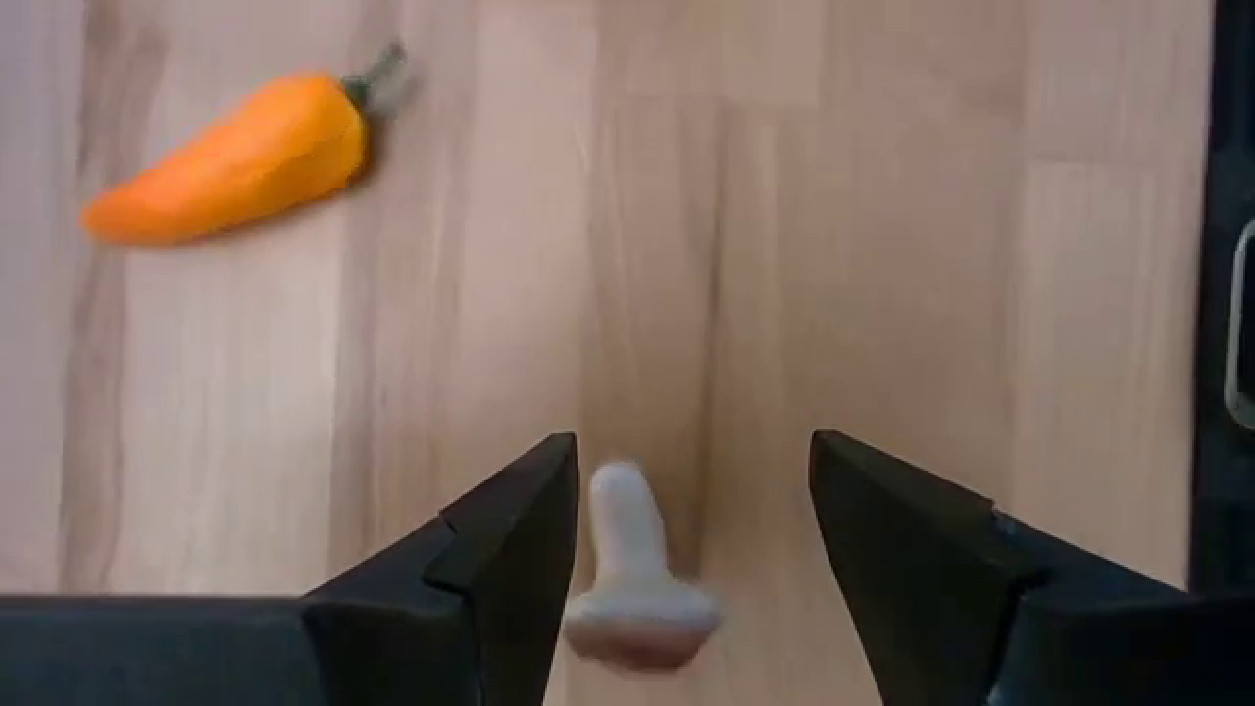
how far is it the orange pepper located at (238,159) to the small white mushroom located at (632,577)
[cm] Roughly is fine.
Answer: about 10 cm
Could you tell me how long the orange pepper located at (238,159) is in the real world in cm? Roughly is fine.
Answer: about 6 cm
If I'm looking through this camera, how far away is the orange pepper located at (238,159) in cm? Roughly is fine.
Answer: about 11 cm
